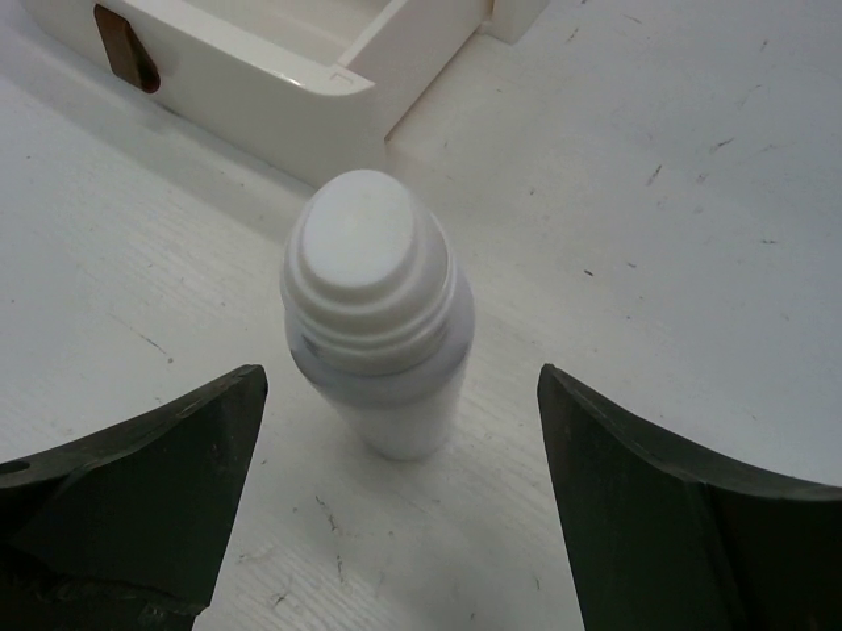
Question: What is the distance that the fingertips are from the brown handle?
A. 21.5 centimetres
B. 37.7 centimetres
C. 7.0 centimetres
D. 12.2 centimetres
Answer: A.

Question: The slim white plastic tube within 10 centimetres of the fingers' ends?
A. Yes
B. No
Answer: A.

